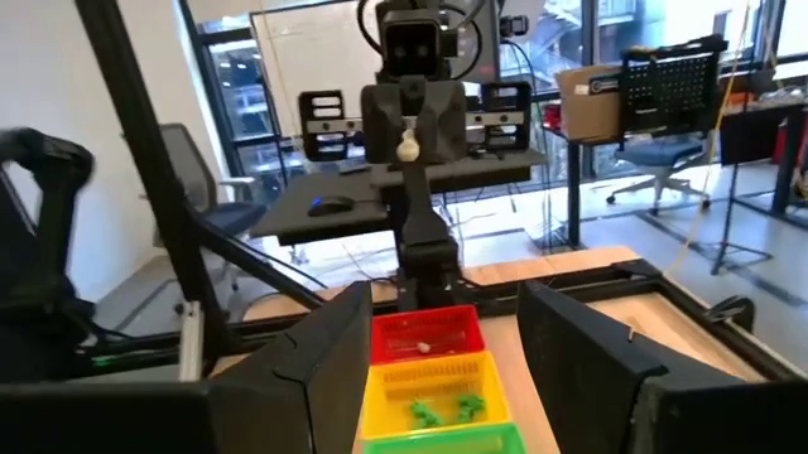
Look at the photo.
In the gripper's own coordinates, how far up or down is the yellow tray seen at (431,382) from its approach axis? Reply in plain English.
A correction of 30.7 centimeters down.

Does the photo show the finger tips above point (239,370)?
Yes.

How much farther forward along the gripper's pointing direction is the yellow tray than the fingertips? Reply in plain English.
Estimated 31.3 centimeters.

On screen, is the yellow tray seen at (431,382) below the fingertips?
Yes.

